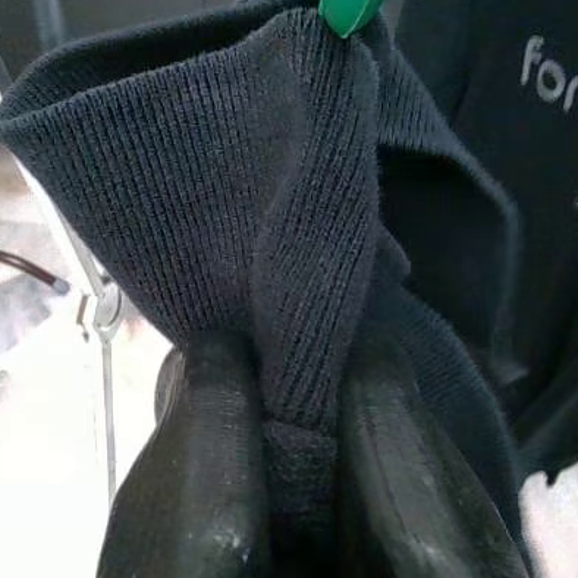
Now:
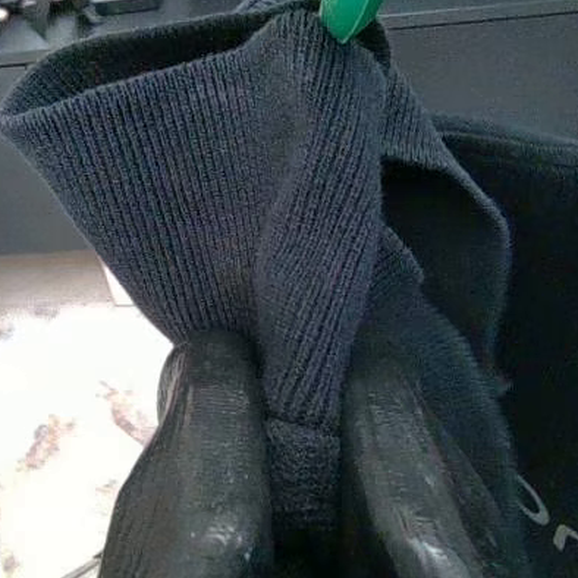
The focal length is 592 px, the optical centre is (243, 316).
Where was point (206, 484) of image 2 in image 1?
on the gripper
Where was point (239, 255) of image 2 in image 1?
moved
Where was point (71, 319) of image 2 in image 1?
hidden
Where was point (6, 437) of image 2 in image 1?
hidden
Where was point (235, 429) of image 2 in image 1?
on the gripper
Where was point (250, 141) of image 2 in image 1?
moved
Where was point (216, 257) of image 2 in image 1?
moved
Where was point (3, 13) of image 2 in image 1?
out of view
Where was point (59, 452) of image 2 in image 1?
hidden
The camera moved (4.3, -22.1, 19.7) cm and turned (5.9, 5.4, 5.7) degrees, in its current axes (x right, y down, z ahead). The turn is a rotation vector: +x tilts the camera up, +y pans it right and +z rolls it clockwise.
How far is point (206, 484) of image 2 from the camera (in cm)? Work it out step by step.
In image 1: it moves with the camera, so can't triangulate
Depth by eye ≈ 5.7 cm
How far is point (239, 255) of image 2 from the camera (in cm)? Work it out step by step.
In image 1: it moved, so can't triangulate
Depth by eye ≈ 9.2 cm
